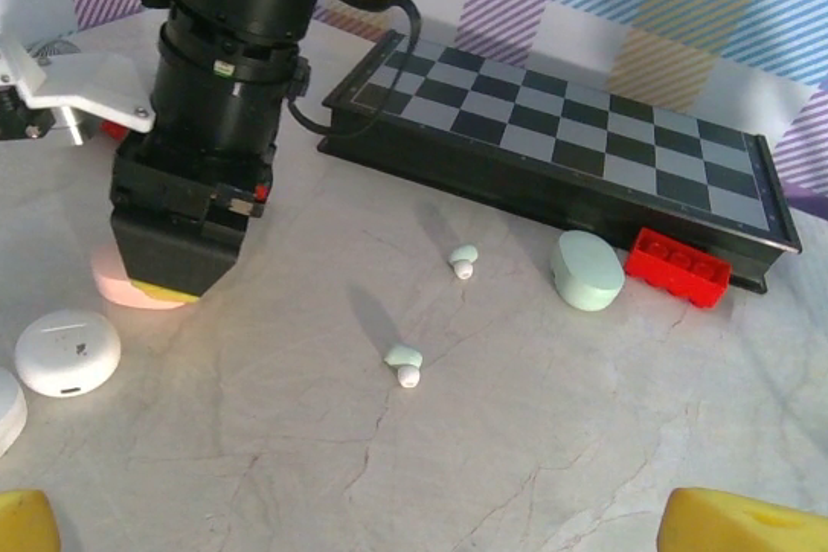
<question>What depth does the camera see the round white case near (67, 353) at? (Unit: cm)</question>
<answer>approx. 29.0cm</answer>
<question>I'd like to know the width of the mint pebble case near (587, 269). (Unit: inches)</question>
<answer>approx. 1.9in</answer>
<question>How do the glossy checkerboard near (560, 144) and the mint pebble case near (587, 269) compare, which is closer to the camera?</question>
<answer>the mint pebble case</answer>
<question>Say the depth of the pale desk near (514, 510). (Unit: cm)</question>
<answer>approx. 28.7cm</answer>
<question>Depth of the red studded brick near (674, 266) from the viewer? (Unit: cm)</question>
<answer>approx. 40.5cm</answer>
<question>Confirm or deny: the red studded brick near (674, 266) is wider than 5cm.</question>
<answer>no</answer>
